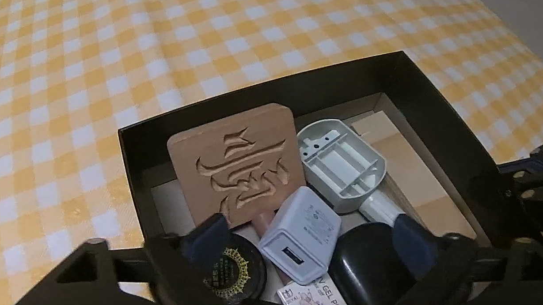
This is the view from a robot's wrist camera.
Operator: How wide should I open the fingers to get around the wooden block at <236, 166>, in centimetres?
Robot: 7.2
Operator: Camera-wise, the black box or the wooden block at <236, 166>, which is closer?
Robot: wooden block
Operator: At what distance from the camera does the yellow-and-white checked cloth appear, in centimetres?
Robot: 24.5
